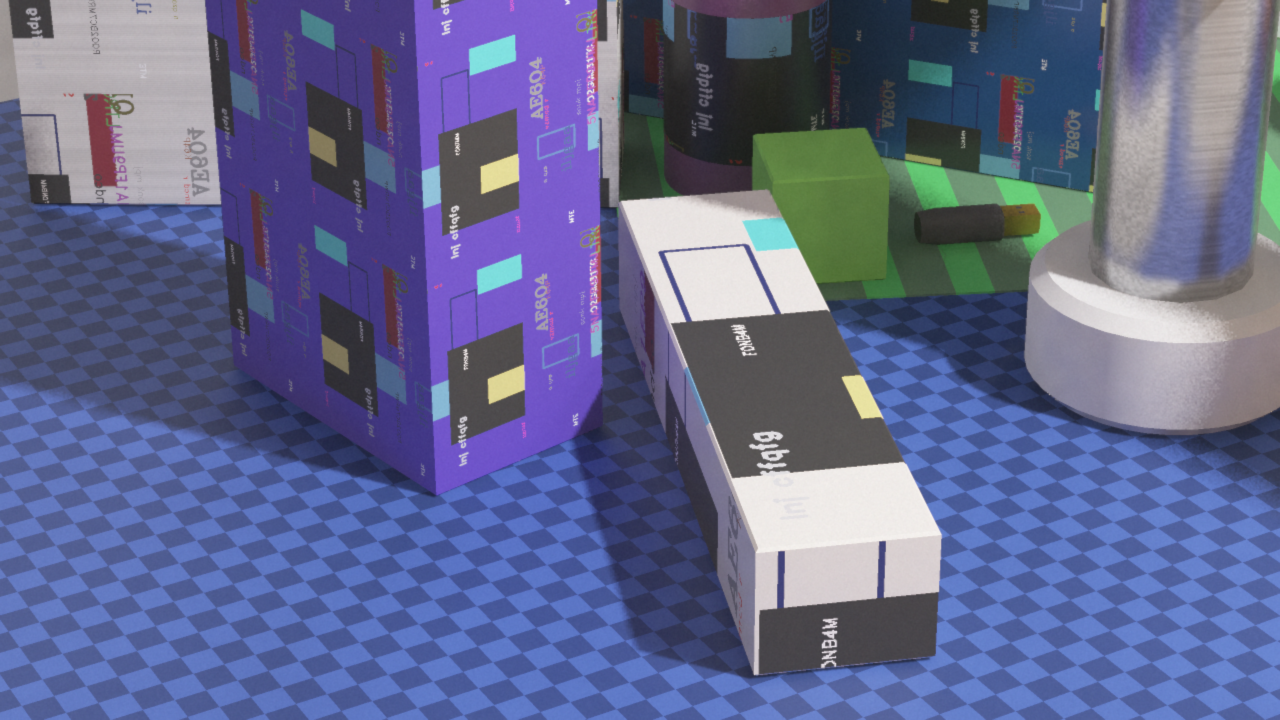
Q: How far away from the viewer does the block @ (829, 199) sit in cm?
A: 90.5 centimeters
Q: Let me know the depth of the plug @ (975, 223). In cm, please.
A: 93.7 centimeters
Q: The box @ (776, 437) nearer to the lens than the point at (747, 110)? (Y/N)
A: Y
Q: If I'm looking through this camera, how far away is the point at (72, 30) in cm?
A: 94.3 centimeters
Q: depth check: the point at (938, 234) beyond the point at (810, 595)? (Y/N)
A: Y
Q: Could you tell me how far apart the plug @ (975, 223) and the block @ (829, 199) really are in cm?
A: 5.8 centimeters
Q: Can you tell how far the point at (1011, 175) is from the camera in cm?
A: 98.3 centimeters
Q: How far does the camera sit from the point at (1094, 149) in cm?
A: 96.7 centimeters
